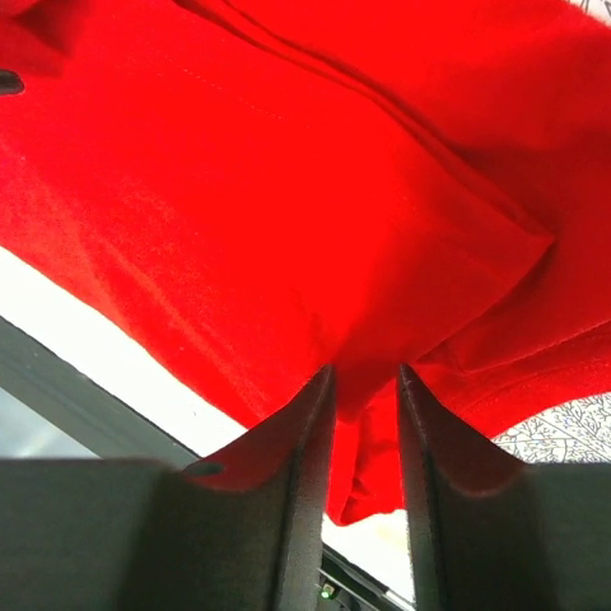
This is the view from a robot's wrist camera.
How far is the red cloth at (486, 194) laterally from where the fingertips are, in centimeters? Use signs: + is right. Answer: 2.8
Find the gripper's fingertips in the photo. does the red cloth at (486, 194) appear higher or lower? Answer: higher
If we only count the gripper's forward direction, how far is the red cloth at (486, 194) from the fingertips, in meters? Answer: 0.014
